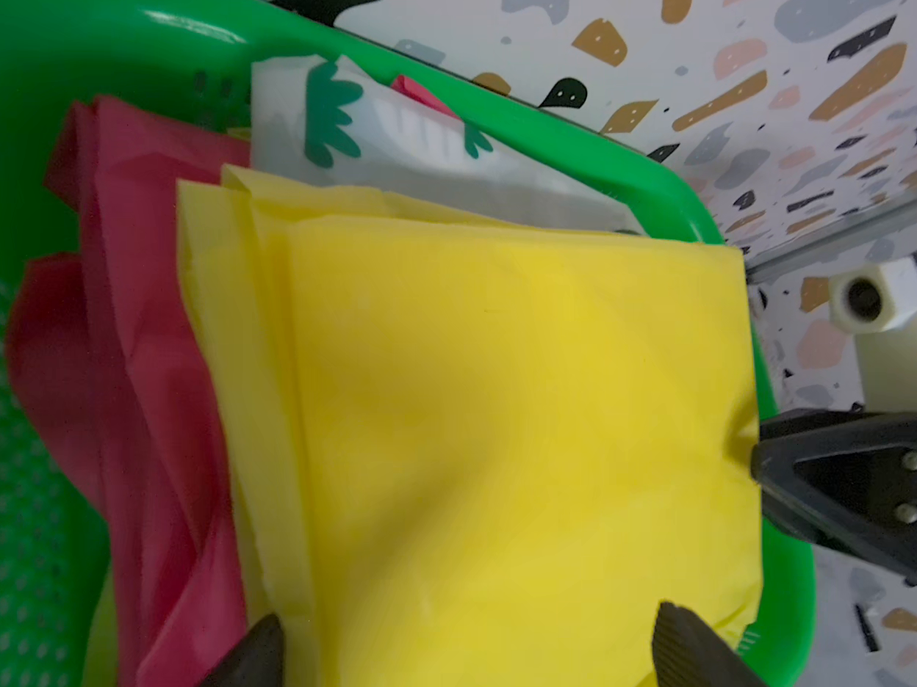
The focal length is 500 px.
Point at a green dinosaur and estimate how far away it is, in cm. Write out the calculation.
Pixel: (333, 92)
Edge pixels: (332, 165), (335, 63)
Size in pixels = sqrt((335 - 332)^2 + (165 - 63)^2) = 102 px
True size ≈ 3.0 cm
Depth = focal length * true size / size in pixels = 500 * 3.0 / 102 = 14.7 cm
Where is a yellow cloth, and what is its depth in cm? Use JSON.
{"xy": [489, 391], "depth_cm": 13.3}
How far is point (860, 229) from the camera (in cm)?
56.8
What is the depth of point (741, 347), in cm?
22.3
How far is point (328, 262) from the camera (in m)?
0.104
